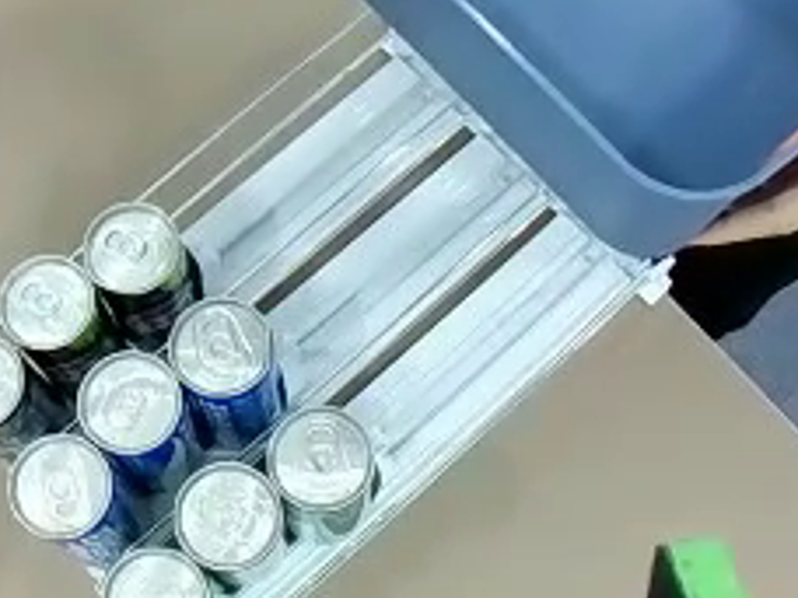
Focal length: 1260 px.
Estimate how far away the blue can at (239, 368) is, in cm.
61.7
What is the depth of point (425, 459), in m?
0.725
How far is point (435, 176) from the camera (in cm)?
79.2
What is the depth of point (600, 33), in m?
0.560
